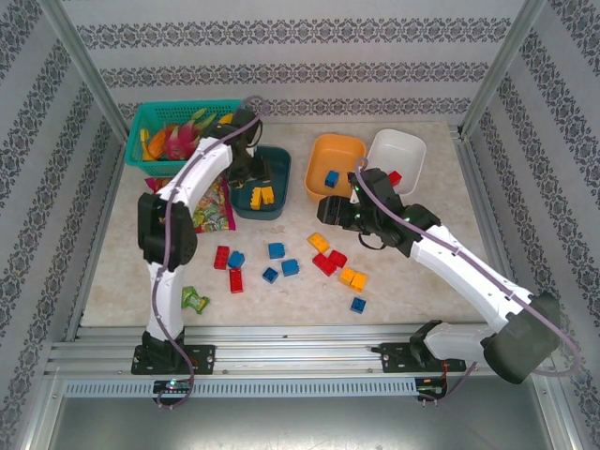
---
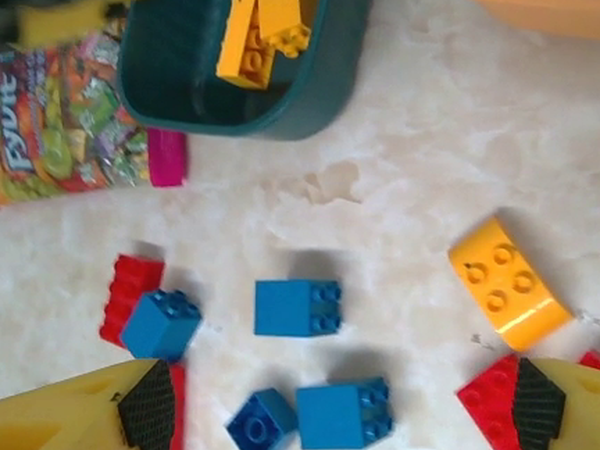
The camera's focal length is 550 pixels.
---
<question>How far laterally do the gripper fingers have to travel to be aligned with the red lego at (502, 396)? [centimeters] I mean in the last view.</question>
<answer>7.5 right</answer>
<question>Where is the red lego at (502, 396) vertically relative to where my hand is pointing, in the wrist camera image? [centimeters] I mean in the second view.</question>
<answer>12.9 down</answer>
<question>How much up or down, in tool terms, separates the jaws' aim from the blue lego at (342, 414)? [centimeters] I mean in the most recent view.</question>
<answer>15.7 down</answer>
